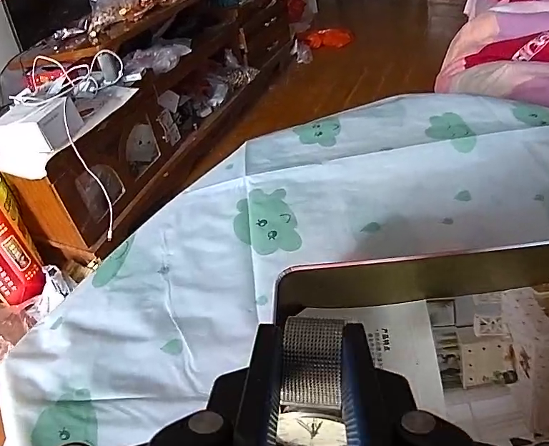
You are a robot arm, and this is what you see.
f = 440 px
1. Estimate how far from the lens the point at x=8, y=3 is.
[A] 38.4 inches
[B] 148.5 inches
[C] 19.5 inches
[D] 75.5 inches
A
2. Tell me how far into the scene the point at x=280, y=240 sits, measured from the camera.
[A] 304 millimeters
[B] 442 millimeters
A
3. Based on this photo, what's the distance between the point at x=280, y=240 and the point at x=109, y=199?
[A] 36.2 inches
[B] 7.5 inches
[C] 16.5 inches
A
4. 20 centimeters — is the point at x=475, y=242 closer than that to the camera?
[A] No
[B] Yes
A
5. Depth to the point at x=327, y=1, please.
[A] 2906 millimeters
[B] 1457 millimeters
A
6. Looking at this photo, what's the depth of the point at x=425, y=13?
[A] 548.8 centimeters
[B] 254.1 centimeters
B
